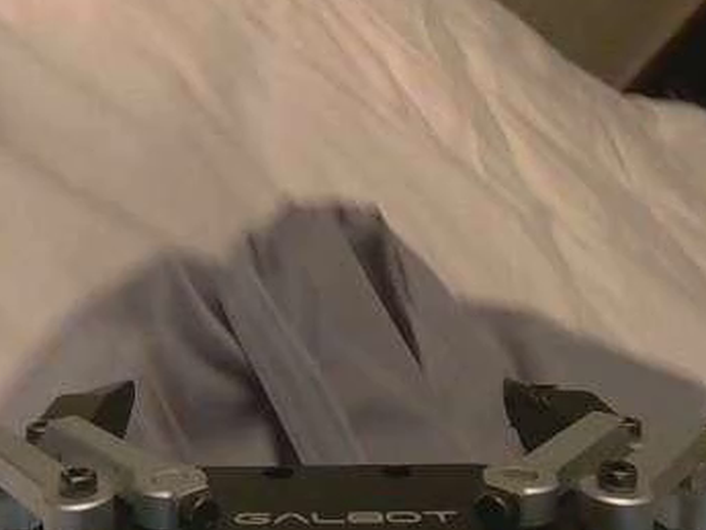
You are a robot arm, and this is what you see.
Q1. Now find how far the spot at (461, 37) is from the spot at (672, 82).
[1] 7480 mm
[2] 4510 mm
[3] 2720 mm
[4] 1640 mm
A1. [3] 2720 mm

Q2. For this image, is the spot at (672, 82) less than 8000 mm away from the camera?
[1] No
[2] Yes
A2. [2] Yes

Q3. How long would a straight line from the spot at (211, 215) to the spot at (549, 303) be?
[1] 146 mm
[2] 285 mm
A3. [2] 285 mm

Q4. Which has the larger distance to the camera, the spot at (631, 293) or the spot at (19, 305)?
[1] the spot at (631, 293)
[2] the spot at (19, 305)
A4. [1] the spot at (631, 293)

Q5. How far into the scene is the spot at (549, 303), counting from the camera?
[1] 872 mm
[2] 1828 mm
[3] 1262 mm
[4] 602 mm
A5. [4] 602 mm

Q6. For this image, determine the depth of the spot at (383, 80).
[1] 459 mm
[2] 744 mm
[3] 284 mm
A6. [2] 744 mm

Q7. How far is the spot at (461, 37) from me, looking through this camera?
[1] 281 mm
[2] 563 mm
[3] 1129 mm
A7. [3] 1129 mm

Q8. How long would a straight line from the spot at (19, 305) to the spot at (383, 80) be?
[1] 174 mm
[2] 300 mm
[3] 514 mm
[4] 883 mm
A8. [3] 514 mm

